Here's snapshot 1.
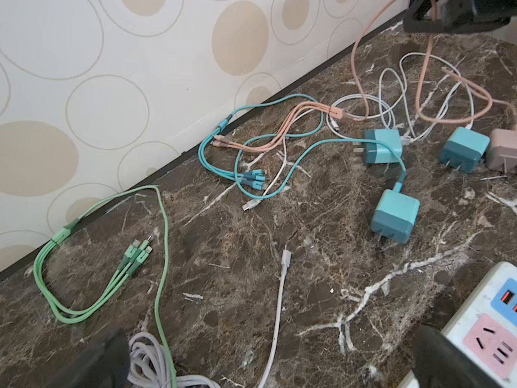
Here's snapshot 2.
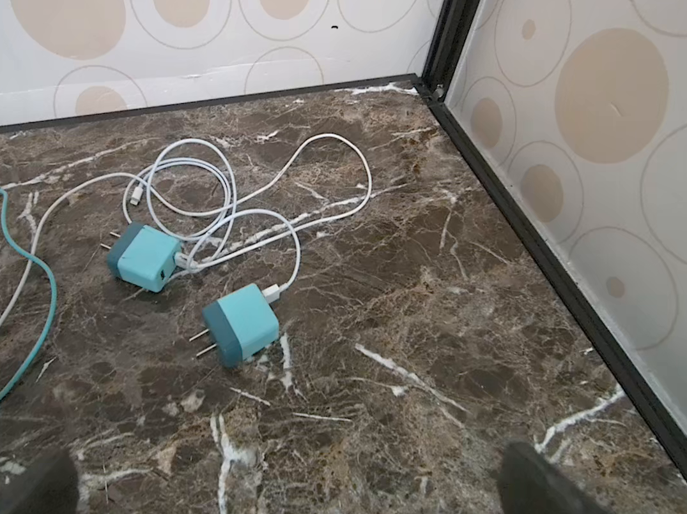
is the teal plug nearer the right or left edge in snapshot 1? right
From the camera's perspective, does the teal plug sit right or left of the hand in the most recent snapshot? left
